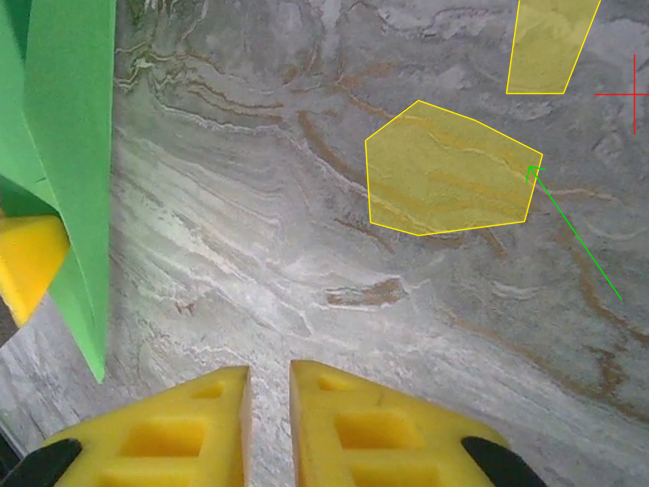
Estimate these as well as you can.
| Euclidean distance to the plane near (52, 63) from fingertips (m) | 0.15 |
